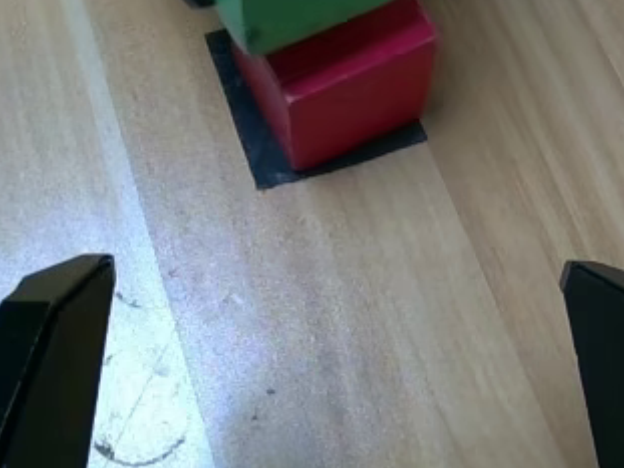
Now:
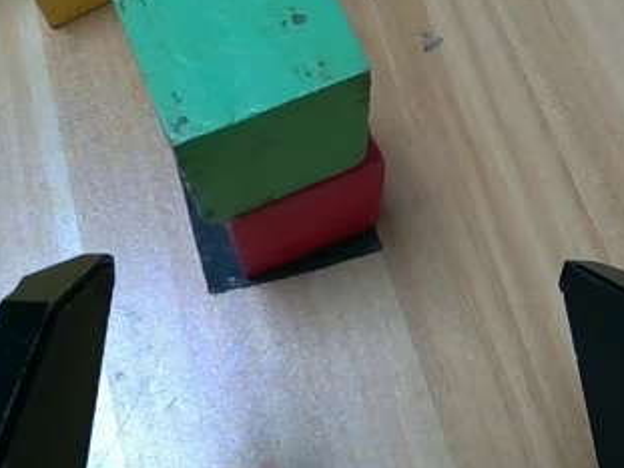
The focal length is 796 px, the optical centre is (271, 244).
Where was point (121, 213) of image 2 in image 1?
[163, 118]
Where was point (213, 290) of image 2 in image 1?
[261, 186]
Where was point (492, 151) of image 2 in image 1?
[530, 41]
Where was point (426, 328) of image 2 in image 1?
[476, 212]
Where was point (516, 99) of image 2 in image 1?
out of view
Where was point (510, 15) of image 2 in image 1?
out of view
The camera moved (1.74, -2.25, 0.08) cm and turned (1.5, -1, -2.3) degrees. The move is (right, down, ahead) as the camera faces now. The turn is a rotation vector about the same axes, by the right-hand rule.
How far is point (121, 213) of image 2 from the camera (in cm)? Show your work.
Same point in image 1: (163, 118)
Lens distortion: small
Corrected for the turn = (163, 118) rotated by (-1.5, 1, 2.3) degrees = (182, 136)
Shift in y = 136 - 213 = -77 px
Pixels from centre = 136 - 244 = -108 px
Depth = (focal length * move down - pixels from centre * move ahead) / shift = (796 * (-2.25) - (-108) * 0.08) / (-77) = (-1791 - (-8.64)) / (-77) = -1782.36 / (-77) = 23.1 cm
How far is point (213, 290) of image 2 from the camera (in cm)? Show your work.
Same point in image 1: (261, 186)
Lens distortion: small
Corrected for the turn = (261, 186) rotated by (-1.5, 1, 2.3) degrees = (277, 207)
Shift in y = 207 - 290 = -83 px
Pixels from centre = 207 - 244 = -37 px
Depth = (focal length * move down - pixels from centre * move ahead) / shift = (796 * (-2.25) - (-37) * 0.08) / (-83) = (-1791 - (-2.96)) / (-83) = -1788.04 / (-83) = 21.5 cm
